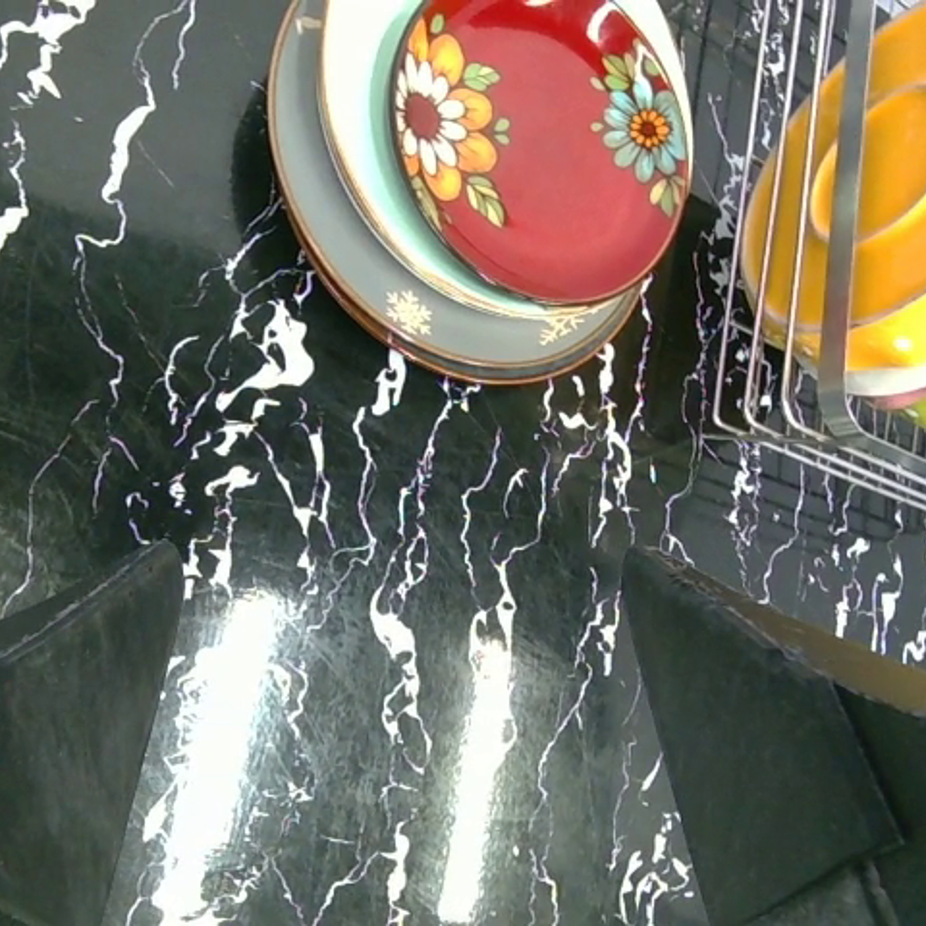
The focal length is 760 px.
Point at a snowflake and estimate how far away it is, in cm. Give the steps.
Pixel: (404, 309)
Endpoints: (389, 293), (429, 332)
Size in pixels = √((429 − 389)² + (332 − 293)²) = 56 px
True size ≈ 2.5 cm
Distance = focal length × true size ÷ size in pixels = 760 × 2.5 ÷ 56 = 33.9 cm
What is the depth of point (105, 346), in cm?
31.2
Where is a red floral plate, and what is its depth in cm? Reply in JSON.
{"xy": [541, 136], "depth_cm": 35.4}
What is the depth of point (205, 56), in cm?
34.1
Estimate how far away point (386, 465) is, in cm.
36.2
